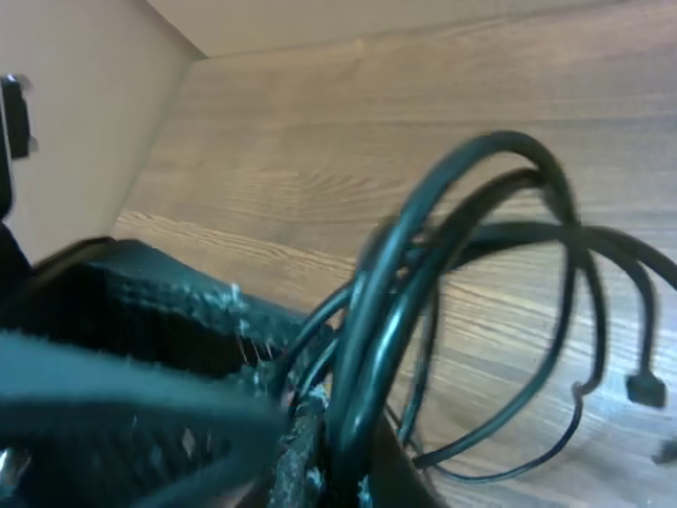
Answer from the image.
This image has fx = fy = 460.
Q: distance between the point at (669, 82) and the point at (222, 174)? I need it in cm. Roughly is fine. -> The point at (222, 174) lies at a distance from the point at (669, 82) of about 67 centimeters.
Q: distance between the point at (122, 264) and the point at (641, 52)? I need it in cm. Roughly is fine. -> The point at (641, 52) lies at a distance from the point at (122, 264) of about 58 centimeters.
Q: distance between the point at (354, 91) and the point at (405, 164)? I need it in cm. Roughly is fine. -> The point at (405, 164) lies at a distance from the point at (354, 91) of about 19 centimeters.
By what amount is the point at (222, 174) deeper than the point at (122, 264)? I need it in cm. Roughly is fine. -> Compared with the point at (122, 264), the point at (222, 174) is farther from the lens by 70 centimeters.
